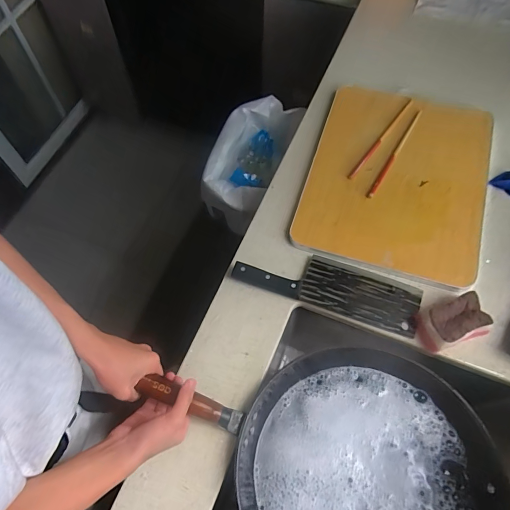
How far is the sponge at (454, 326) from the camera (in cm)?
54.0
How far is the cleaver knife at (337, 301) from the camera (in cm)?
58.9
